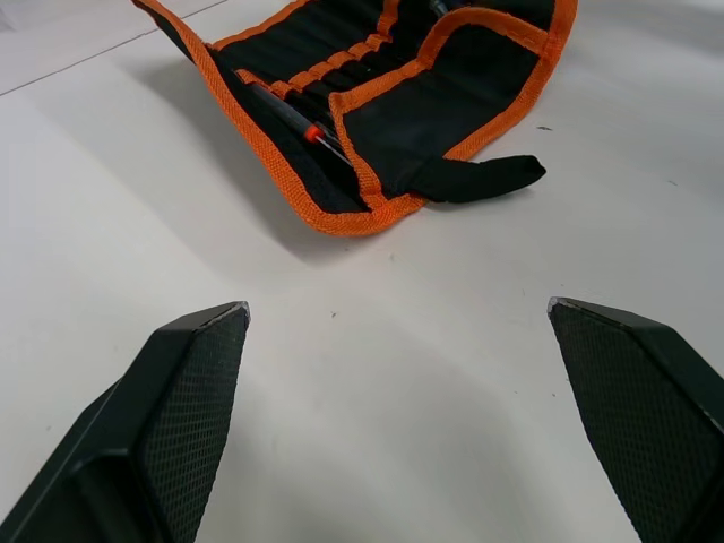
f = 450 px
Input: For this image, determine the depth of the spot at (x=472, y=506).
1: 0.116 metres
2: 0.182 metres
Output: 1
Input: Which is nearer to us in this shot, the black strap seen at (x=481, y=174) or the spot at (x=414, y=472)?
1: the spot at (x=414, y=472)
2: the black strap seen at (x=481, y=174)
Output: 1
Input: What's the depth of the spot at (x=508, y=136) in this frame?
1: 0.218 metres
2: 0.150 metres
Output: 1
